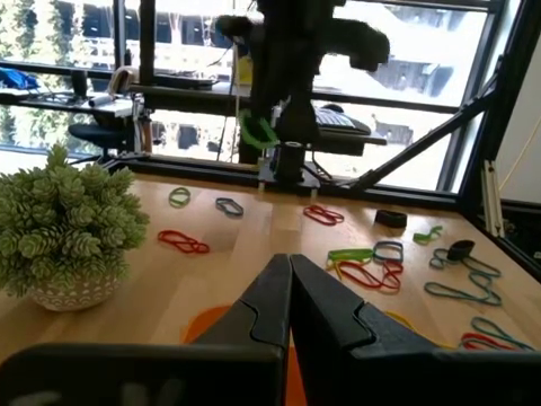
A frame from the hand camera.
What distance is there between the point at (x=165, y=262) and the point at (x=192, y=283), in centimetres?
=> 5.9cm
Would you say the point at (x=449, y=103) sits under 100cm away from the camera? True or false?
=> false
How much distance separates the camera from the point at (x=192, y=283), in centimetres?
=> 41.0cm
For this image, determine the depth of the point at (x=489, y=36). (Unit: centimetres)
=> 295.1cm
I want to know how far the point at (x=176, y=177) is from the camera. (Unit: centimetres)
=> 76.4cm
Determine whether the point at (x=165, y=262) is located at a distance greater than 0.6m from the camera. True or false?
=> false
